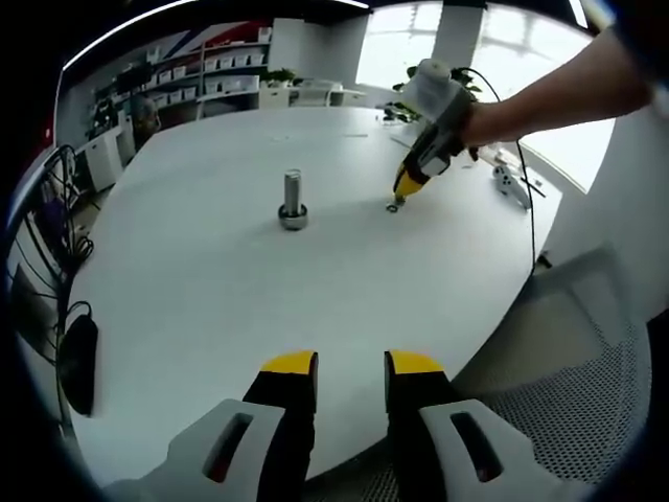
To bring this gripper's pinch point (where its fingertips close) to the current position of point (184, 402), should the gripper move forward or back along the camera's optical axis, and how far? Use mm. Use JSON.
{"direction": "back", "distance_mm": 18}

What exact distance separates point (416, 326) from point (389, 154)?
1.515ft

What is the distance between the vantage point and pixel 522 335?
0.19 m

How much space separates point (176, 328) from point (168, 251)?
0.11 m

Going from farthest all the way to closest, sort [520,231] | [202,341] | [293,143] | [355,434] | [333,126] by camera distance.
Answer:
1. [333,126]
2. [293,143]
3. [520,231]
4. [202,341]
5. [355,434]

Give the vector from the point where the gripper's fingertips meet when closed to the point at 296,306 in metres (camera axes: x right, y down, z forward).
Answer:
(-0.042, -0.004, 0.065)

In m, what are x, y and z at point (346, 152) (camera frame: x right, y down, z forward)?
(0.000, -0.237, 0.478)

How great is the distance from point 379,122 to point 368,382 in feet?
3.16

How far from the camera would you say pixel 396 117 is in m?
0.73

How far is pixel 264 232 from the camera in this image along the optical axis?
24.9cm

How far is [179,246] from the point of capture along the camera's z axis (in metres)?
0.21

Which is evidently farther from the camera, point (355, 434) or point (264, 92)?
point (264, 92)

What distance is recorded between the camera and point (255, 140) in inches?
19.15

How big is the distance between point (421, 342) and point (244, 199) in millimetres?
292

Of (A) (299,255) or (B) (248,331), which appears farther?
(A) (299,255)

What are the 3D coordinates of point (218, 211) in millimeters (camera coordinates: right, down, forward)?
(-176, -58, 265)

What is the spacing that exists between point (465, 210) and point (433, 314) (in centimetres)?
26.2

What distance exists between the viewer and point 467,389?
0.14 meters

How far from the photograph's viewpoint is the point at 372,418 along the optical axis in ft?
0.42

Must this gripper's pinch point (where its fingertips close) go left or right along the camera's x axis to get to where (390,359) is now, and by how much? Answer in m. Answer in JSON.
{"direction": "right", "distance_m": 0.024}

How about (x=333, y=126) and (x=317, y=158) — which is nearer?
(x=317, y=158)

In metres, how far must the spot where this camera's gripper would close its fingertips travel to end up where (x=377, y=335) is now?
0.07

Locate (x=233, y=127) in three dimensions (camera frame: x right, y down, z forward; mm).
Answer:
(-384, -432, 591)

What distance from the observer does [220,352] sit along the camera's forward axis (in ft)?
0.47

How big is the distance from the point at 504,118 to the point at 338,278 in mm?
269

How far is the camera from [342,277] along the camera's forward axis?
0.22m

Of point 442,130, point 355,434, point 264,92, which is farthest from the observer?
point 264,92
